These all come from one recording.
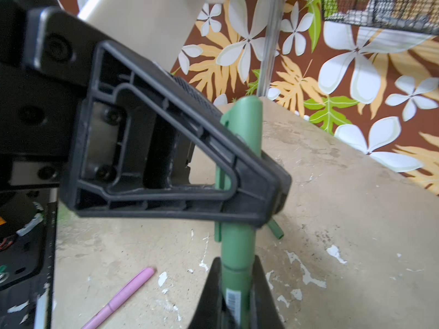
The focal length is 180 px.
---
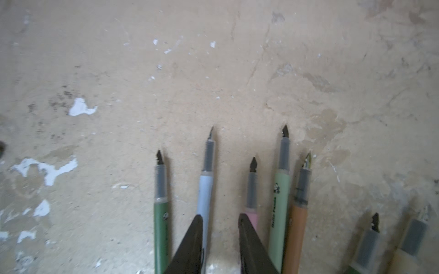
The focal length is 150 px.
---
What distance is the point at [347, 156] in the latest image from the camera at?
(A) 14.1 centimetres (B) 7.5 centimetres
A
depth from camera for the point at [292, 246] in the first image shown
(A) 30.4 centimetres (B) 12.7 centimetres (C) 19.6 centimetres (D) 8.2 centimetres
A
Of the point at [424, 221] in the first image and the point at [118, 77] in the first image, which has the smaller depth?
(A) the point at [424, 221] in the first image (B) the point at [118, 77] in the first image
B
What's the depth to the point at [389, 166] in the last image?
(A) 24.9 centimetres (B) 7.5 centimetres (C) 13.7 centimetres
C
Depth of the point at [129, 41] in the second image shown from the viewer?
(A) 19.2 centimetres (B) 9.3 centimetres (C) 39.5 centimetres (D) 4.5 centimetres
A
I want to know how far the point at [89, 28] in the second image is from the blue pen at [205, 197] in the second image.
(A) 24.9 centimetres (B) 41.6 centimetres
A
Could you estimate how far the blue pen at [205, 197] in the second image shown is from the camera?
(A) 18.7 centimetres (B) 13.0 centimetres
B
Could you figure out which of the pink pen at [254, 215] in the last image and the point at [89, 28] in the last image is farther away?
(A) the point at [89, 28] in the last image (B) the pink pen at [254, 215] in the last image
A
